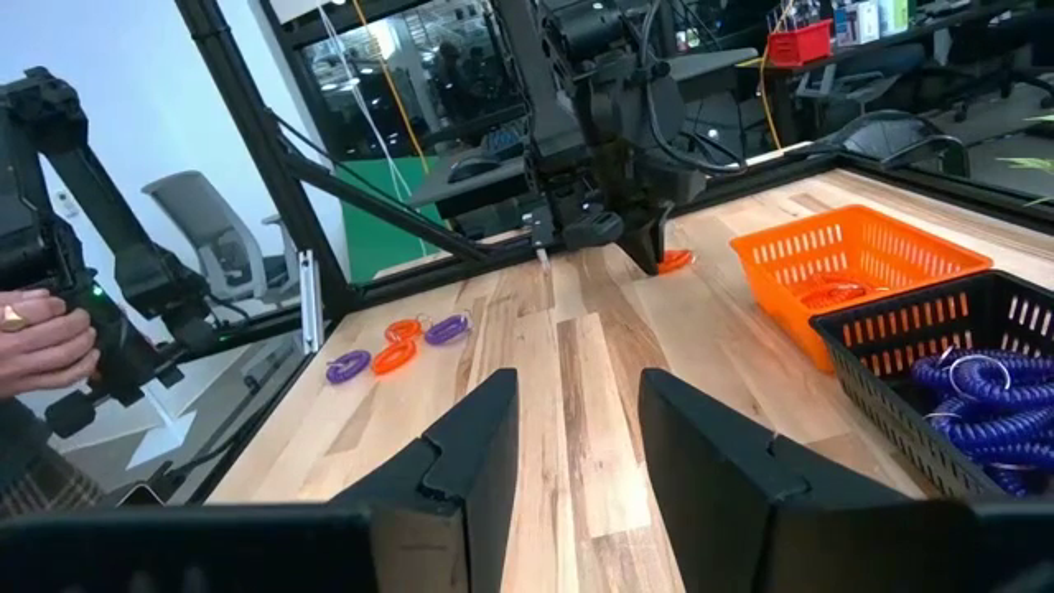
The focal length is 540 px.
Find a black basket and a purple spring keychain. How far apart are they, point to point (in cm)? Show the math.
Black basket: at (985, 310), depth: about 31.0 cm
Purple spring keychain: at (346, 368), depth: about 59.1 cm
Difference across the image: about 47.4 cm
Depth difference = 59.1 - 31.0 = 28.1 cm
Straight-line distance = sqrt(difference across the image^2 + depth difference^2) = sqrt(47.4^2 + 28.1^2) = 55.1 cm
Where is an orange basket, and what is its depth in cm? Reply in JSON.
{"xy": [829, 262], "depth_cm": 45.3}
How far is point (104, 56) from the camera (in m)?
2.440
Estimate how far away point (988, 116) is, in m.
2.498
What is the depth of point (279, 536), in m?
0.035
